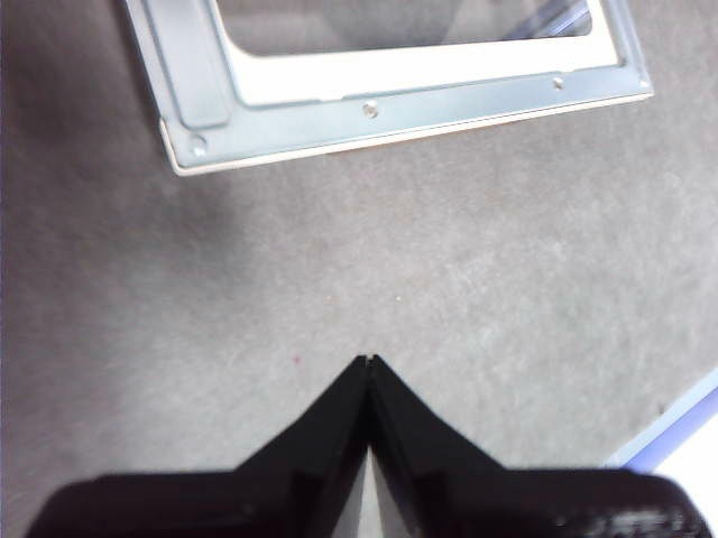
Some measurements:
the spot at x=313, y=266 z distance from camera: 25cm
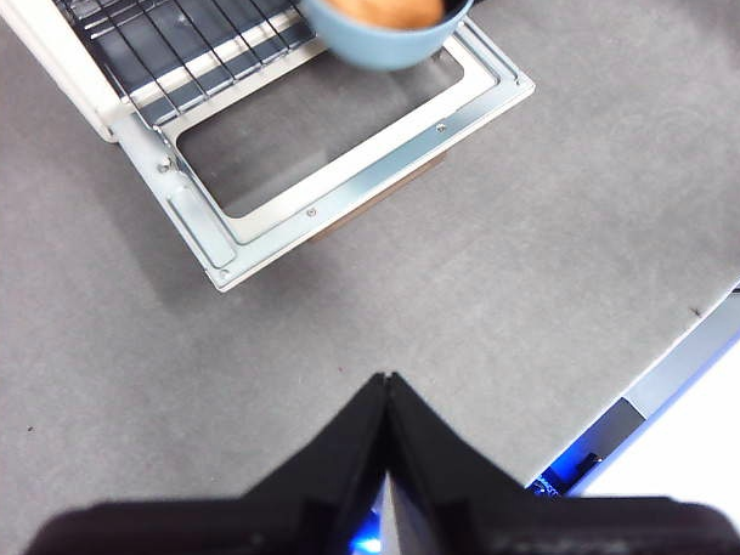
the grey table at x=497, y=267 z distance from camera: 44cm
